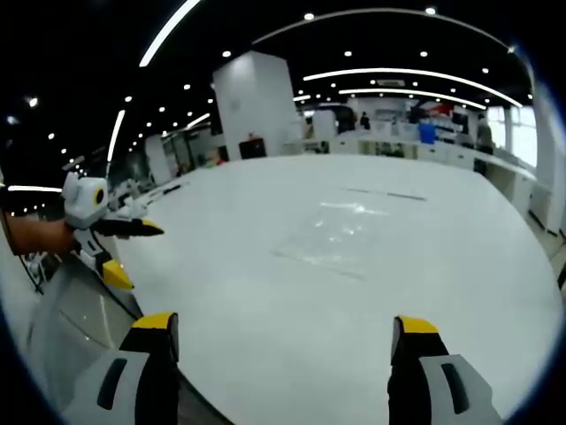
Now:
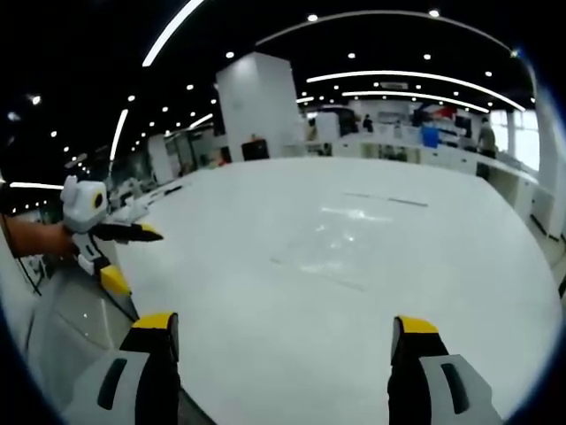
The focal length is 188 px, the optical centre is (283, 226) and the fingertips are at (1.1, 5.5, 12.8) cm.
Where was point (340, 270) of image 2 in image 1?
[339, 263]
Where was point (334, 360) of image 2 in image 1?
[336, 353]
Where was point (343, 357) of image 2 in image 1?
[345, 349]
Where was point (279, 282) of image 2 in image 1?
[279, 275]
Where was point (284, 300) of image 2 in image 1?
[285, 293]
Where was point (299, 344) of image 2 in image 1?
[301, 336]
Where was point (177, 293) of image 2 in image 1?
[179, 287]
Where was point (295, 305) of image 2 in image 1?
[296, 297]
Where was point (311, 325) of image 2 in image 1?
[313, 317]
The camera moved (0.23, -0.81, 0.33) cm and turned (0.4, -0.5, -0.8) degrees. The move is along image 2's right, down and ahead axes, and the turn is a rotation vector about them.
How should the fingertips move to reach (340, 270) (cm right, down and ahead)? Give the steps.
Same point in image 1: (339, 263)
Lens distortion: small
Without the rotation = (339, 263) rotated by (-0.4, 0.5, 0.8) degrees = (340, 265)
Disparity in y = 265 - 270 = -5 px, too small to triangulate
Depth by eye: about 27.2 cm
Right of the camera: about 8.6 cm
Down from the camera: about 6.7 cm
Offset = (right, down, depth) - fingertips = (8.6, 6.7, 27.2) - (1.1, 5.5, 12.8) = (7.5, 1.2, 14.4) cm
Between the fingers? no
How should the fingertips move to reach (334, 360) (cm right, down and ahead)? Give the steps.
Same point in image 1: (336, 353)
Lens distortion: too large to triangulate
Depth by eye: about 15.3 cm
Right of the camera: about 5.3 cm
Down from the camera: about 13.9 cm
Offset = (right, down, depth) - fingertips = (5.3, 13.9, 15.3) - (1.1, 5.5, 12.8) = (4.2, 8.4, 2.5) cm
Between the fingers? no
